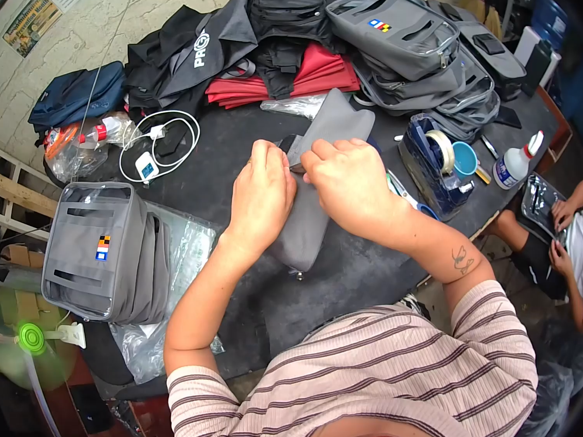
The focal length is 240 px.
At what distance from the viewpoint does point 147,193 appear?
609mm

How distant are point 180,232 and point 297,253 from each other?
366 mm

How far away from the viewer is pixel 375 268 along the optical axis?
456mm

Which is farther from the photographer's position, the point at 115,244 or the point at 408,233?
the point at 115,244

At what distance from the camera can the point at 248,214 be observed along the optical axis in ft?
0.831

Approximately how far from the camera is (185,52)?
1.790 feet

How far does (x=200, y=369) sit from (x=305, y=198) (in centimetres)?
25.9

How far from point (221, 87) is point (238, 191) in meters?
0.439

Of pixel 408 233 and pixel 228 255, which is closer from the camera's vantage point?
pixel 408 233

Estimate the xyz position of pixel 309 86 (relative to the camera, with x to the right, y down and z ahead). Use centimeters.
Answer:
(5.2, -33.0, 53.3)

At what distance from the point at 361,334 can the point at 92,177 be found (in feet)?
3.309

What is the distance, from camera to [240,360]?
1.426 ft

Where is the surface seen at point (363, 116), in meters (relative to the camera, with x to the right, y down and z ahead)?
(0.105, -0.144, 0.307)

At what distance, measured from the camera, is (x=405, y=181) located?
0.493 m

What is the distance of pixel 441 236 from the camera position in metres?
0.234

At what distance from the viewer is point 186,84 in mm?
542

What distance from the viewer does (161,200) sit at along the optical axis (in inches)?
23.02

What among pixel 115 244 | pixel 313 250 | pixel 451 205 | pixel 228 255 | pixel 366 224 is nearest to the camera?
pixel 366 224

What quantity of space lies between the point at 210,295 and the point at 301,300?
24.3 cm

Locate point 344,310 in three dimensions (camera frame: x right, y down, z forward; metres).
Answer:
(0.109, 0.181, 0.443)

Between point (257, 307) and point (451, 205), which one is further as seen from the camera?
point (257, 307)

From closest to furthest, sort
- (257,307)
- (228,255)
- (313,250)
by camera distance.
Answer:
1. (228,255)
2. (313,250)
3. (257,307)

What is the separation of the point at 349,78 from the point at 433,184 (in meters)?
0.314
